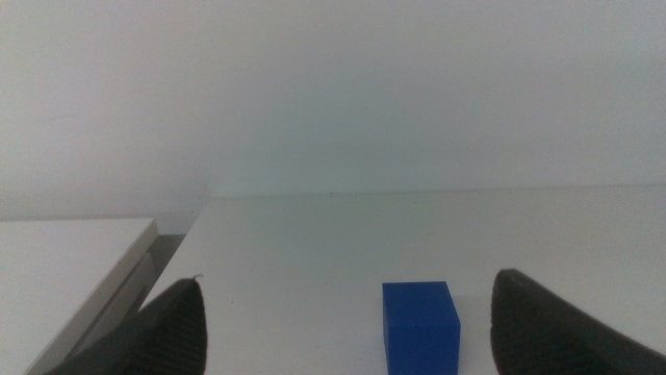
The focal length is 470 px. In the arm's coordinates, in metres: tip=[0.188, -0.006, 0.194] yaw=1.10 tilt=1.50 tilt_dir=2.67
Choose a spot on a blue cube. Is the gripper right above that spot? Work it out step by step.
Blue cube: pixel (421, 322)
Spot straight below the gripper: below the picture
Gap right in the picture ≈ 0.055 m
Gap up in the picture ≈ 0.154 m
Picture right, in the arm's axes = (cos(yaw), sin(yaw)) = (cos(1.10), sin(1.10)) = (0.454, 0.891)
Picture up, in the arm's axes = (-sin(yaw), cos(yaw)) = (-0.891, 0.454)
Move = gap right · picture right + gap up · picture up = 0.055 · (0.454, 0.891) + 0.154 · (-0.891, 0.454) = (-0.112, 0.119) m
Target = tip + move = (0.188, -0.006) + (-0.112, 0.119) = (0.076, 0.113) m
Distance to move = √((-0.112)² + 0.119²) = 0.163 m
Lined up (within 0.02 m)? 0.163 ≥ 0.02, so no
